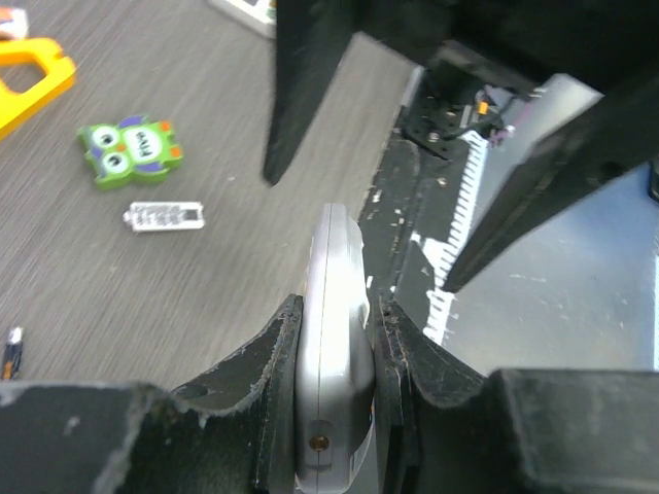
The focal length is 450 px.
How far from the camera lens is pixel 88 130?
0.36 metres

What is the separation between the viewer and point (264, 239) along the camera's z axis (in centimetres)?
41.1

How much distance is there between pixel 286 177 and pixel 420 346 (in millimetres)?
359

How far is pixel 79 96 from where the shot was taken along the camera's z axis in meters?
0.38

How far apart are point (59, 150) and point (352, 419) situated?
36.1cm

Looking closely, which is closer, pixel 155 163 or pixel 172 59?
pixel 155 163

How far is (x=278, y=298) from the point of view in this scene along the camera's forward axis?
40.1 centimetres

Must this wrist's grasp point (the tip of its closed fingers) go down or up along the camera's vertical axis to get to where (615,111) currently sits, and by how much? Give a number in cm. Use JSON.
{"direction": "up", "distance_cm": 5.6}

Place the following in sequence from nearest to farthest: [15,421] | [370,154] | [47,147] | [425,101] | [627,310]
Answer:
[15,421] < [47,147] < [370,154] < [425,101] < [627,310]

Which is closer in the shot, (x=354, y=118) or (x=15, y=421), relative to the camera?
(x=15, y=421)

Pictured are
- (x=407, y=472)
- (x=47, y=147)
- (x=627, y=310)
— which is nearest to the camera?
(x=407, y=472)

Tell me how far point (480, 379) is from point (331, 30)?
13.2cm

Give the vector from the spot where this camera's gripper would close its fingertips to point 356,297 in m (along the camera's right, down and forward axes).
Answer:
(0.003, -0.004, -0.020)

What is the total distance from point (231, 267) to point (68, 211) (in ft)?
0.43

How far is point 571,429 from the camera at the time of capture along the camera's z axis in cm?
3.1

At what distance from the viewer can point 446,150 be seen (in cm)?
52.3

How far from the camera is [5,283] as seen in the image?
32.5 centimetres

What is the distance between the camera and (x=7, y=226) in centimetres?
33.5

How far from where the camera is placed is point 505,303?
0.50 metres

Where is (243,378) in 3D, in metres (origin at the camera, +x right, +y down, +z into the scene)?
(-0.015, 0.024, 0.080)

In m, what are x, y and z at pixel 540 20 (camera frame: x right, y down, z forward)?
(0.063, -0.067, 0.128)

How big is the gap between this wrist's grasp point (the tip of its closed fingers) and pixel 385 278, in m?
0.30

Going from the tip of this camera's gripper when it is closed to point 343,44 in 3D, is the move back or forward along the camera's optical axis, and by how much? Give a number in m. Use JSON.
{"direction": "forward", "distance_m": 0.033}

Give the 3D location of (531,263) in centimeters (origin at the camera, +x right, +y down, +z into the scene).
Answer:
(25.1, 2.1, 53.7)

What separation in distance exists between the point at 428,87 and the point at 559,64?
0.42 m

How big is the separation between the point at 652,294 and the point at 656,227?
122 mm

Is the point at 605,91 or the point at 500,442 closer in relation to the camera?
the point at 500,442
